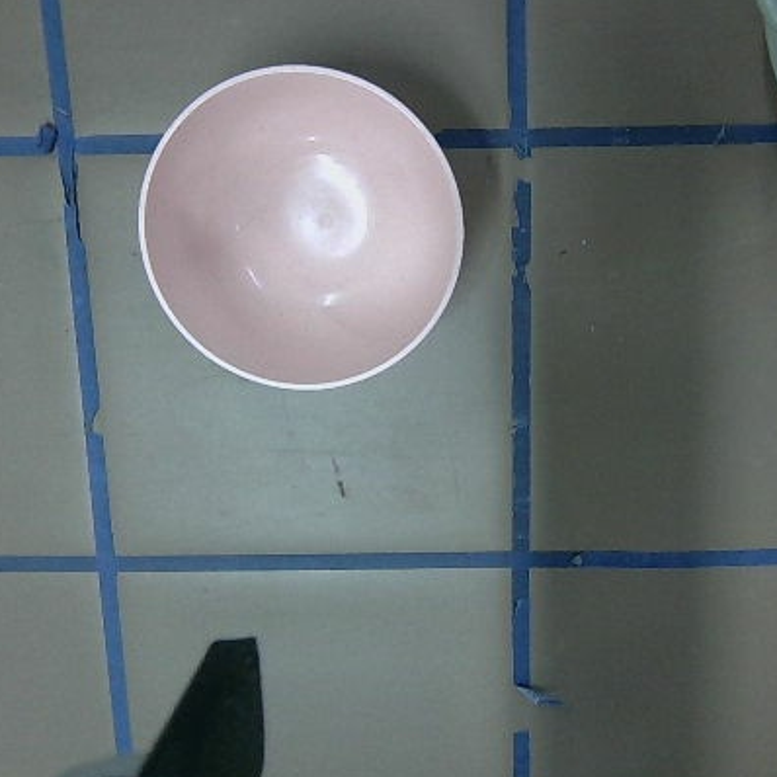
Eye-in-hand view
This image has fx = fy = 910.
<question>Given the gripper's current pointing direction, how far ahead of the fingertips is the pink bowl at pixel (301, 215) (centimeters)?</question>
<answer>The fingertips would come level with the pink bowl at pixel (301, 215) after a forward move of 32.4 centimeters.</answer>
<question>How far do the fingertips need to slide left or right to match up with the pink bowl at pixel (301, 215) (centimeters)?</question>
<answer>With respect to the gripper tips, the lateral displacement of the pink bowl at pixel (301, 215) is 9.8 centimeters to the left.</answer>
